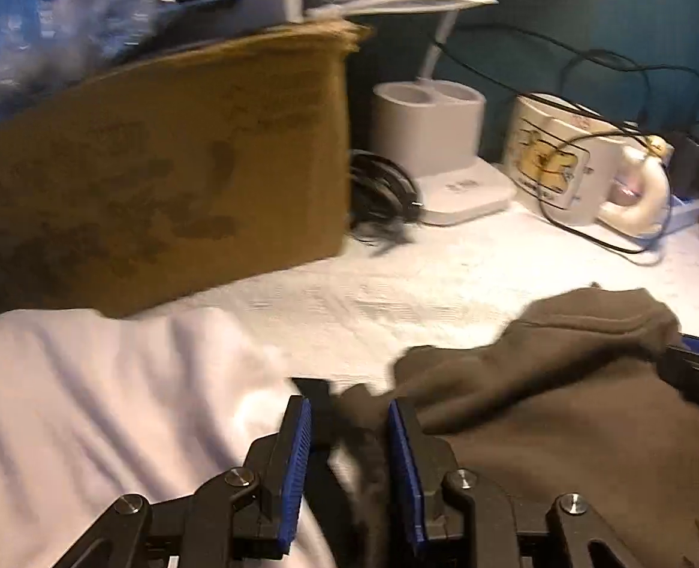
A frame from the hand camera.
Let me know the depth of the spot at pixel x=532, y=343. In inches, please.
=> 5.2in
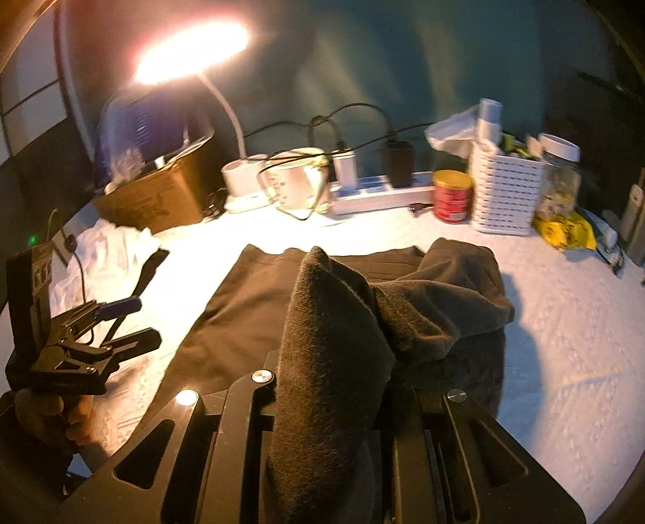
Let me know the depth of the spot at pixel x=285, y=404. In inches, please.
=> 2.5in
